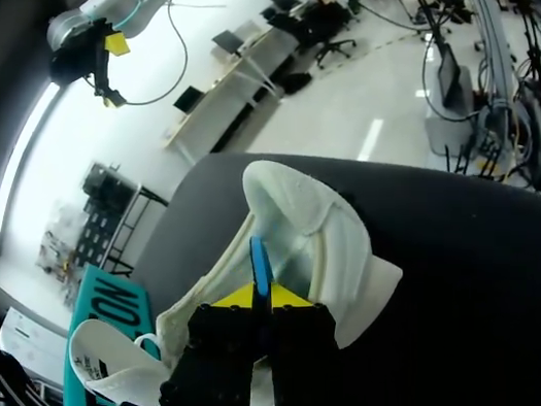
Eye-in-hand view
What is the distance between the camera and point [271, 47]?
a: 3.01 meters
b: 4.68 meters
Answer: a
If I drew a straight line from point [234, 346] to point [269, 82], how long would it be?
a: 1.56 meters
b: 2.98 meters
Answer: b
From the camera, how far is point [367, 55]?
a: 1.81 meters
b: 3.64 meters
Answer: a
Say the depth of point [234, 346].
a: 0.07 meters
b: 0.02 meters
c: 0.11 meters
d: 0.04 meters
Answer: a
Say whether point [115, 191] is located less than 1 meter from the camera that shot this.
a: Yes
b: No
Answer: b
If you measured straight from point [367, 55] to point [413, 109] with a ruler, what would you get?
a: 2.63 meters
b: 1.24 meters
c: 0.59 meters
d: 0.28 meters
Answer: b
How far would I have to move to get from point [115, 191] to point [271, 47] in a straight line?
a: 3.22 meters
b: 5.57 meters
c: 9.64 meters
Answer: a
